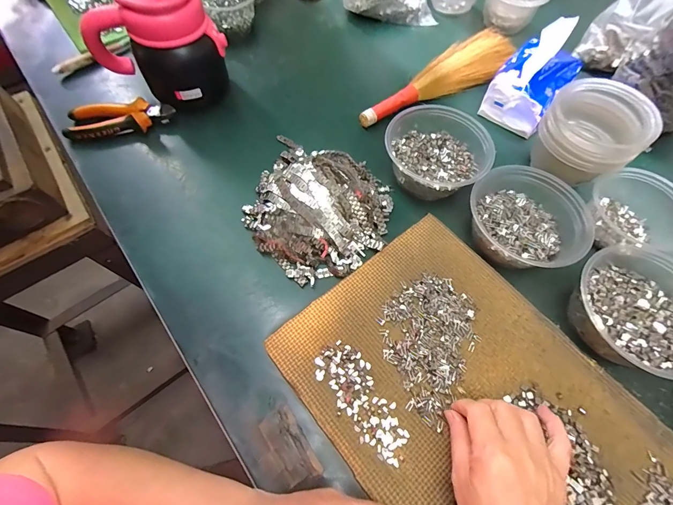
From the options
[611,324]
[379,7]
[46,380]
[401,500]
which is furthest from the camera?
[46,380]

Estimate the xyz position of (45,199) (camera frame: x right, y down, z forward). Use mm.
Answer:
(-348, -63, 395)

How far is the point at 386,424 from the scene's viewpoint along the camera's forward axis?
0.317 m

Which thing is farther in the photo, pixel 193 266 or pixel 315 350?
pixel 193 266

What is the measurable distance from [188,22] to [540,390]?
0.591 metres

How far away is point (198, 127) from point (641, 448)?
665 millimetres

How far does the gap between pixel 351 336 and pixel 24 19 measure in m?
0.802

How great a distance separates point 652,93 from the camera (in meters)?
0.472

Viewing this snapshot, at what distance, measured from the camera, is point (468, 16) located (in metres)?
0.639

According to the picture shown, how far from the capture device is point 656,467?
31.0cm

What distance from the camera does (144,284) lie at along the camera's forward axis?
379 mm

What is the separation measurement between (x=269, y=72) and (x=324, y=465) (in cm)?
55.8

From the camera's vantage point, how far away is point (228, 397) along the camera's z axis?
333 mm

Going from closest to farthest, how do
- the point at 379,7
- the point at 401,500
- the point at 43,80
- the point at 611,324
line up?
the point at 401,500, the point at 611,324, the point at 43,80, the point at 379,7

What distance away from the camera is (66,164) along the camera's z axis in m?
0.471

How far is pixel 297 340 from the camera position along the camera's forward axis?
35.2 centimetres

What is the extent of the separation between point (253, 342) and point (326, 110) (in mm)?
370

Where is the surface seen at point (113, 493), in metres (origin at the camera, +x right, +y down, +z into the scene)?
(-0.195, 0.211, 0.289)

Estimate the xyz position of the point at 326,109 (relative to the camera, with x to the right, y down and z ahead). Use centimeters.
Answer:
(-1.7, -22.6, 52.3)

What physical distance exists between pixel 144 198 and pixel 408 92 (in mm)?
408

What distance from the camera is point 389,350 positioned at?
1.144 ft

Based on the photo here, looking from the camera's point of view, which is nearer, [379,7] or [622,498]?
[622,498]

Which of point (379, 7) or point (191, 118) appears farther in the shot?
point (379, 7)
